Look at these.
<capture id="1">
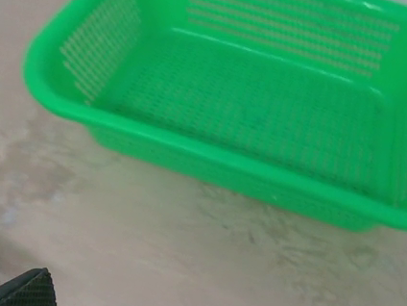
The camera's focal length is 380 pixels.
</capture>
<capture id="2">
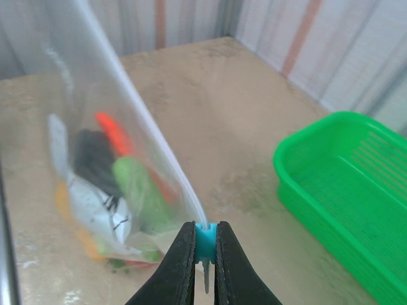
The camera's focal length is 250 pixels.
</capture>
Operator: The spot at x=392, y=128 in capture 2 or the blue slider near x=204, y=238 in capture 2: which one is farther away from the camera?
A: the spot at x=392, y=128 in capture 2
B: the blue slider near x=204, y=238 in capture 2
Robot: A
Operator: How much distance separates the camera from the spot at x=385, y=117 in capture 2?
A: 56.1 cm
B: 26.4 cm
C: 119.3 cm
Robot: A
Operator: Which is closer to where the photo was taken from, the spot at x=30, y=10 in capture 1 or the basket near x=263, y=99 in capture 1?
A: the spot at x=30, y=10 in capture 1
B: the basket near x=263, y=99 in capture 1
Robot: B
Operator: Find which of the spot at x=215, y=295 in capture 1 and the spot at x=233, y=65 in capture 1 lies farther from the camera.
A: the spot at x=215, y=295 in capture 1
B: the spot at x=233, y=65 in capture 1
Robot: B
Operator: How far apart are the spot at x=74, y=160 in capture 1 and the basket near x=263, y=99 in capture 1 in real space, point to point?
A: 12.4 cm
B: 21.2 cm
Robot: B
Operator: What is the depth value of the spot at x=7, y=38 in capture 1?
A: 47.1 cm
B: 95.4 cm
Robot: A
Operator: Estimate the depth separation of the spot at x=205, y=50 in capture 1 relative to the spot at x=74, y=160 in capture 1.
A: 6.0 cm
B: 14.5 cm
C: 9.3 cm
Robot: C
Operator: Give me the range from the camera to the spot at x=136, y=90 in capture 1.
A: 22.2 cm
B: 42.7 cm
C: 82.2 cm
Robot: B
